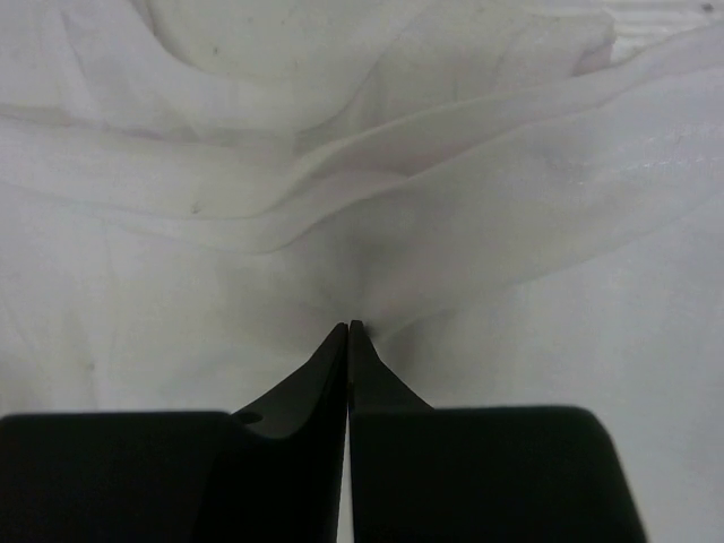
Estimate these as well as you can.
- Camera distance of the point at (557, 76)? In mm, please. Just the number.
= 116
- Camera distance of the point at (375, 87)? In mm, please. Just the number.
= 131
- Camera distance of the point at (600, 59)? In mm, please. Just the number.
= 112
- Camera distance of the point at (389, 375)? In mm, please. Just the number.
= 99
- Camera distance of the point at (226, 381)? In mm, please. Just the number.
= 183
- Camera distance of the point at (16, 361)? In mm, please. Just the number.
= 233
